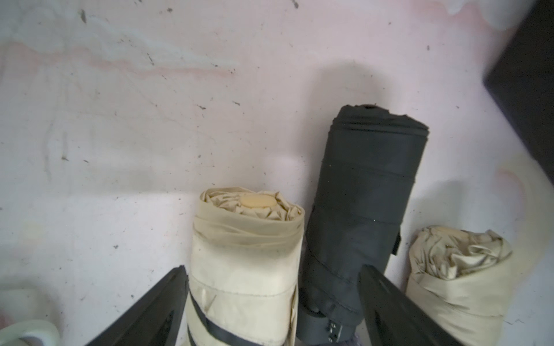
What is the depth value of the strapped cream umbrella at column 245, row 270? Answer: 0.096 m
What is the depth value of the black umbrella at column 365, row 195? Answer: 0.111 m
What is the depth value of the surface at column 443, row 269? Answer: 0.143 m
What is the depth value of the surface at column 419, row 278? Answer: 0.161 m
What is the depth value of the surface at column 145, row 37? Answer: 0.111 m
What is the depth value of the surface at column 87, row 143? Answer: 0.111 m
